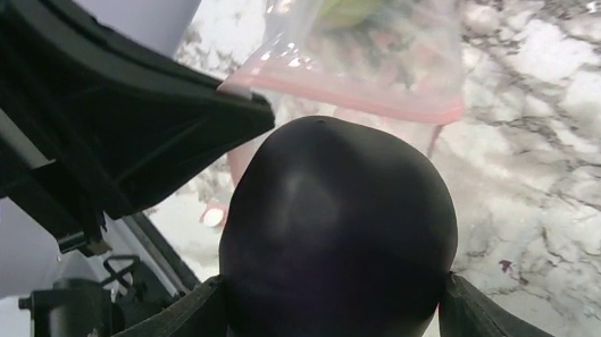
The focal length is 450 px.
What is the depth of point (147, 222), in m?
0.577
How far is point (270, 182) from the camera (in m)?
0.121
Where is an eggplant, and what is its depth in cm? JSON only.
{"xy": [340, 238], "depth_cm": 11.6}
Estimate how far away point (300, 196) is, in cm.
11.5
